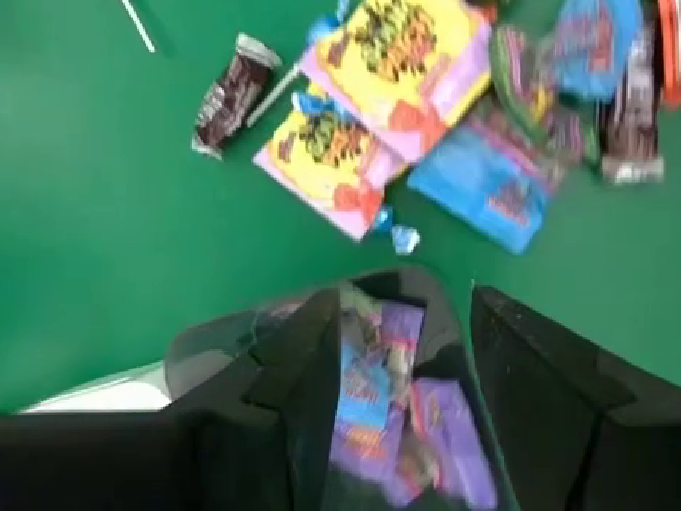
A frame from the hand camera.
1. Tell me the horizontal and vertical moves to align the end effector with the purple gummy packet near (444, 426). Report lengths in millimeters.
That's 36 millimeters right and 129 millimeters down.
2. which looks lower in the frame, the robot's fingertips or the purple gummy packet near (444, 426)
The purple gummy packet near (444, 426) is lower in the frame.
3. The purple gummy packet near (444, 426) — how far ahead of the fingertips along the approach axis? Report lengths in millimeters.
113 millimeters along the approach axis.
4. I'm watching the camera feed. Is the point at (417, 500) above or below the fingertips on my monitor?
The point at (417, 500) appears below the fingertips in the frame.
